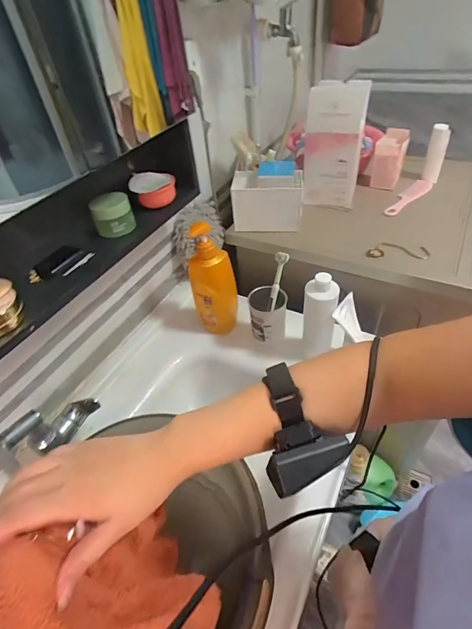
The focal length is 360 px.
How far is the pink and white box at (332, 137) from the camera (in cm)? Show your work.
Edges: (340, 80), (320, 206)
True size ≈ 30.3 cm
Size in the image = √((340 − 320)² + (206 − 80)²) = 128 px
Distance = focal length × true size ÷ size in the image = 360 × 30.3 ÷ 128 = 85.2 cm
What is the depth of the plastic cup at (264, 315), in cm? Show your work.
Edges: (267, 285), (267, 343)
True size ≈ 12.0 cm
Size in the image = 343 − 285 = 58 px
Distance = focal length × true size ÷ size in the image = 360 × 12.0 ÷ 58 = 74.5 cm
